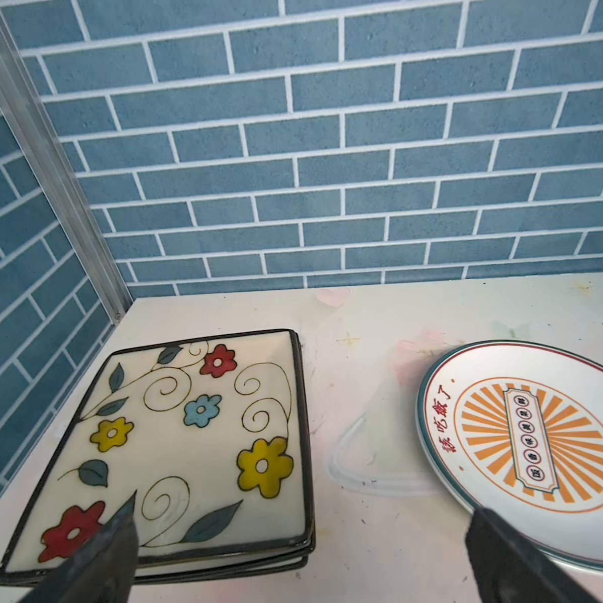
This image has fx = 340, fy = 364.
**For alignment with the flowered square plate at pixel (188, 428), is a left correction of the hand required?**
Yep.

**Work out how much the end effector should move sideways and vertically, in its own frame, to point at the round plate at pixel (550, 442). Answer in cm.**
Aligning the claw with the round plate at pixel (550, 442) in the gripper's frame takes 21.4 cm right and 13.0 cm down.

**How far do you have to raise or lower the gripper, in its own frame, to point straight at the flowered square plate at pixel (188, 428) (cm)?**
The TCP, moving up or down in gripper coordinates to center on the flowered square plate at pixel (188, 428), needs to go 14.6 cm down.

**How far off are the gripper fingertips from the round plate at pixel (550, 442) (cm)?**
About 29.4 cm from the round plate at pixel (550, 442).

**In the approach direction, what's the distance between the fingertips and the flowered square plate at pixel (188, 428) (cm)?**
Roughly 18.8 cm ahead of the tips.

